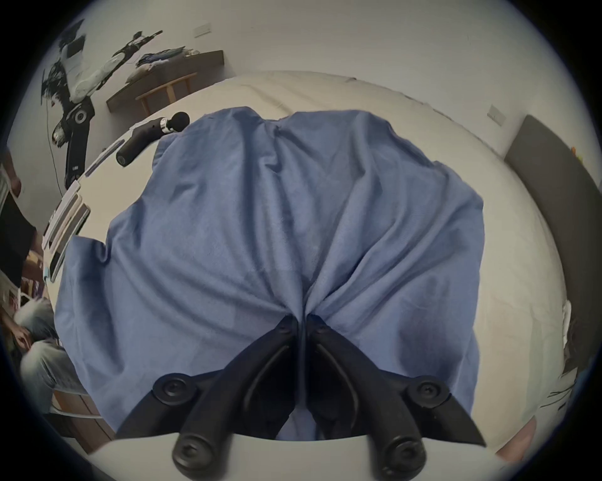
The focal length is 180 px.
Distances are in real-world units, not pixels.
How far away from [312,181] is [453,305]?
0.622ft

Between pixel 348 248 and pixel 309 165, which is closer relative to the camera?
pixel 348 248

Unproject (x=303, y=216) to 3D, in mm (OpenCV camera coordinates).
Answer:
(2, -22, 161)

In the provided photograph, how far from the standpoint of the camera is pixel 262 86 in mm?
487

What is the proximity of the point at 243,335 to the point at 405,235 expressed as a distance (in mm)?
165

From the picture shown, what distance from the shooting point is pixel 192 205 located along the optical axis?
0.494 feet

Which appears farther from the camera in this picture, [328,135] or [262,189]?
[328,135]

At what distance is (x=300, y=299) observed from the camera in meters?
0.12

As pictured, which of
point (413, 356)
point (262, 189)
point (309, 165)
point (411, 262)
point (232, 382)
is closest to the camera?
point (232, 382)

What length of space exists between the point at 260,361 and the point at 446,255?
193 millimetres

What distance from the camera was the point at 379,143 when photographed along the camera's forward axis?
7.70 inches

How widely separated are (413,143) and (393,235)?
0.28 metres

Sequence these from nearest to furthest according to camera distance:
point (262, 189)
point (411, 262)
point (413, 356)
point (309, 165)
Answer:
point (413, 356) < point (411, 262) < point (262, 189) < point (309, 165)

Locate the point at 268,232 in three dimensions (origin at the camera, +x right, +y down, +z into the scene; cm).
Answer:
(-2.7, -0.7, 14.8)

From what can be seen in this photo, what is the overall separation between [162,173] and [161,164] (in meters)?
0.01

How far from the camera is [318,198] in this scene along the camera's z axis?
172 mm

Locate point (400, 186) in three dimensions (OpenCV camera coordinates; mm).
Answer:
(113, -62, 176)

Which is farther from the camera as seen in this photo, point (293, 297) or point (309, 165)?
point (309, 165)

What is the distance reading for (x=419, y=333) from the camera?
115 mm

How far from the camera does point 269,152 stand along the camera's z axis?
18.6 centimetres

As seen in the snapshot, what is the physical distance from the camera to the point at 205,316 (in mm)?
114

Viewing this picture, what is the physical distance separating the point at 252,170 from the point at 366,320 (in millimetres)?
172

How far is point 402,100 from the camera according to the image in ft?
1.97
